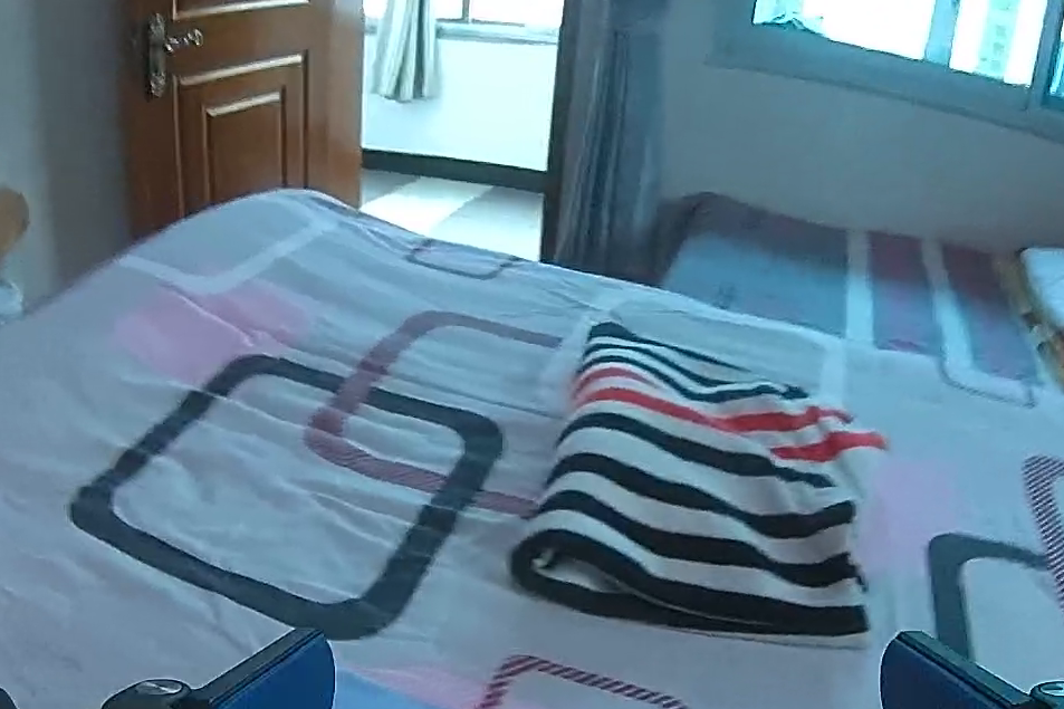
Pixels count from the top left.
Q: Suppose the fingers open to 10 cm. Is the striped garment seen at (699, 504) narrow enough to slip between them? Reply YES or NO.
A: NO
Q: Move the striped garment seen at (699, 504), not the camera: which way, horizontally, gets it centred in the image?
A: left
